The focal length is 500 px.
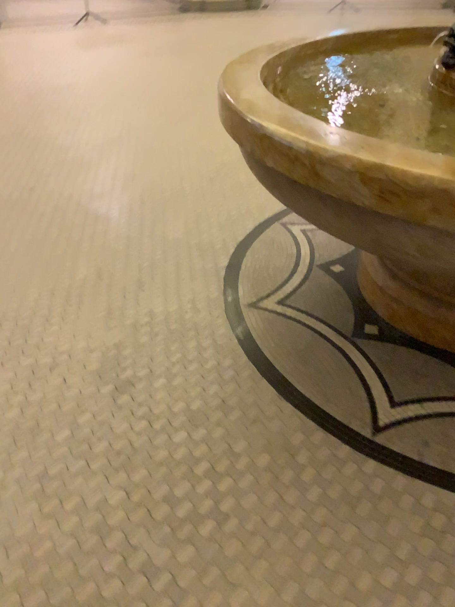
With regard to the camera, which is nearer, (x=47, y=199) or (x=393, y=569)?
(x=393, y=569)

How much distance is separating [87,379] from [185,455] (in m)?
0.46

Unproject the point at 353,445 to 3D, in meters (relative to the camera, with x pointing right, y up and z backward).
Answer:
(0.35, -0.41, -1.39)

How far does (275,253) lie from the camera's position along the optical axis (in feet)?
7.37

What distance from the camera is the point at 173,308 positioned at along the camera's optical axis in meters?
1.94

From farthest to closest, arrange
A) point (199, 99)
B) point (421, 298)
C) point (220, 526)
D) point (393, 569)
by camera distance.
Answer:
point (199, 99) > point (421, 298) > point (220, 526) > point (393, 569)

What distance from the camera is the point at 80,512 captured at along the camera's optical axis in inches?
49.6

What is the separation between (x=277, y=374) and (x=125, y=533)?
67 cm

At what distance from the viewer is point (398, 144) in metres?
1.12

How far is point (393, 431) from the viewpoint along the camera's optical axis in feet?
4.70

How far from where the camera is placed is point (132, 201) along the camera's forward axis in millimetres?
2742

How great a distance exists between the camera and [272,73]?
1.83 metres

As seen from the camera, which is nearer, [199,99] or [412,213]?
[412,213]

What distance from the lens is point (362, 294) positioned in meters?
1.94

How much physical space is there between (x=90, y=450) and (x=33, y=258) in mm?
1171

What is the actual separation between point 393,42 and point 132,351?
1716 millimetres

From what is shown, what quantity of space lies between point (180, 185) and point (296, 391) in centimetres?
171

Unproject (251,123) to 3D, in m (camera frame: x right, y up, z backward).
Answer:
(0.06, 0.43, -1.24)

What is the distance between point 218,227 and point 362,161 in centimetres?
152

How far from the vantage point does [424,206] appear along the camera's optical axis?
3.04ft

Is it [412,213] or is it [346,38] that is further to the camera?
[346,38]

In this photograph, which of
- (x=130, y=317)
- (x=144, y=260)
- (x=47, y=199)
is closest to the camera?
(x=130, y=317)

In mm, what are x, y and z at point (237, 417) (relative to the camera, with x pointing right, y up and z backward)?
(31, -359, -1497)
